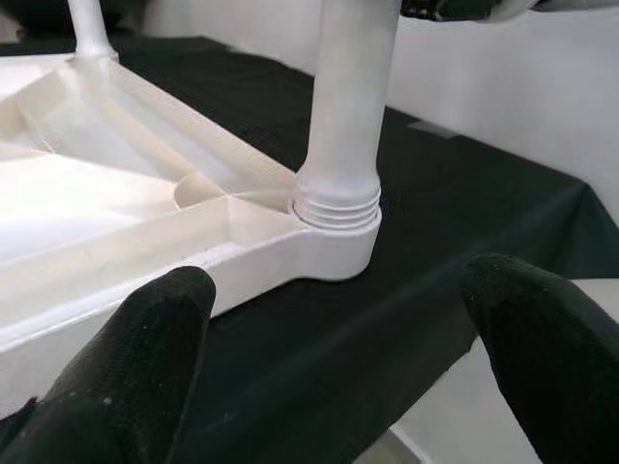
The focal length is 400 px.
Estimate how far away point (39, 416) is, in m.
0.056
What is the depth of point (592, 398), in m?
0.061
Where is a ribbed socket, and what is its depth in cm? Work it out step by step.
Pixel: (336, 208)
Endpoints: (297, 215), (379, 209)
Apparent size = √((379 - 297)² + (215 - 209)²) = 82 px
True size ≈ 4.8 cm
Depth = focal length · true size / apparent size = 400 · 4.8 / 82 = 23.4 cm
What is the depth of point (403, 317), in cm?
25.1
